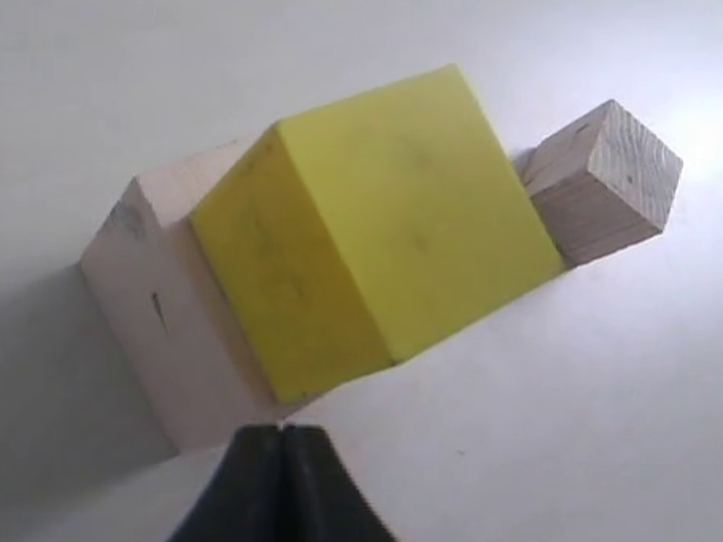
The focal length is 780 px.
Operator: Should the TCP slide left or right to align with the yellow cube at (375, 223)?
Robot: Right
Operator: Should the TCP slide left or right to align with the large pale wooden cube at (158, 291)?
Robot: Left
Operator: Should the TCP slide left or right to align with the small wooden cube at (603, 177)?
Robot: Right
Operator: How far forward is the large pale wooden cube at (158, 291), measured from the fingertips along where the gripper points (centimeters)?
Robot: 12.0 cm
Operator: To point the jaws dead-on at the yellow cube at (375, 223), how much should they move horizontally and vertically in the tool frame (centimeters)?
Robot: 2.0 cm right and 2.2 cm up
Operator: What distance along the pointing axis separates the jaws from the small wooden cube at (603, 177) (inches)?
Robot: 9.6 in
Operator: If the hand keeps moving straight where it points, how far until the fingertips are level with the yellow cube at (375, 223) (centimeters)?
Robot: 6.7 cm
